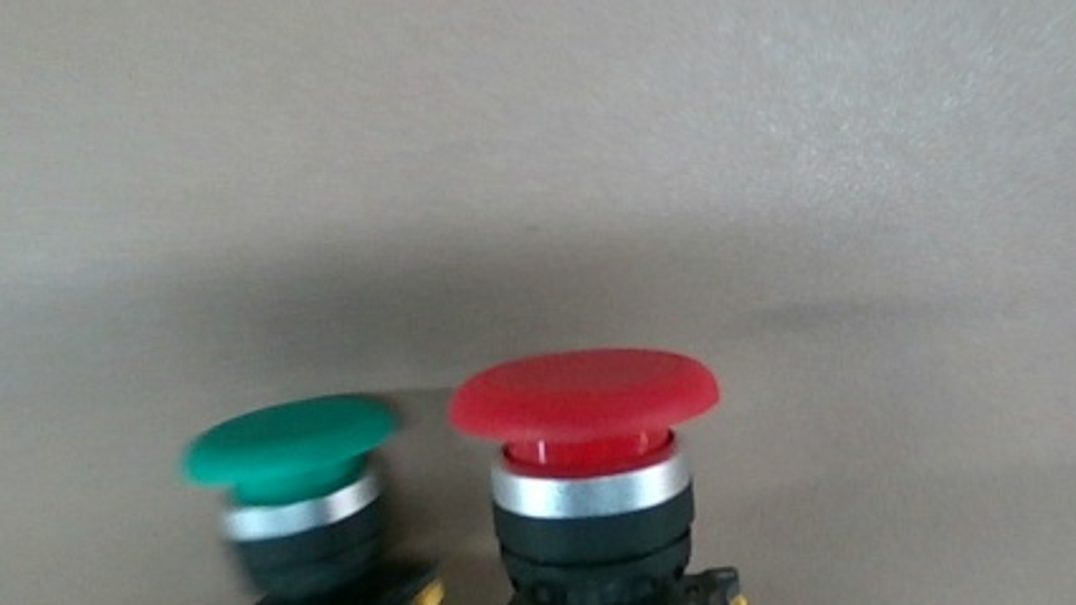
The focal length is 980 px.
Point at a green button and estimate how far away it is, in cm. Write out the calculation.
Pixel: (294, 451)
Endpoints: (185, 474), (389, 433)
Size in the image = sqrt((389 - 185)^2 + (474 - 433)^2) = 208 px
Real size: about 3.7 cm
Depth = focal length * real size / size in the image = 980 * 3.7 / 208 = 17.4 cm
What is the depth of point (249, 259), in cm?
20.2
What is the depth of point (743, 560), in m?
0.212
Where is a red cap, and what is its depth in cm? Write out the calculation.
Pixel: (593, 413)
Endpoints: (455, 426), (715, 400)
Size in the image = sqrt((715 - 455)^2 + (426 - 400)^2) = 261 px
Real size: about 4.0 cm
Depth = focal length * real size / size in the image = 980 * 4.0 / 261 = 15.0 cm
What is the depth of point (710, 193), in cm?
20.0
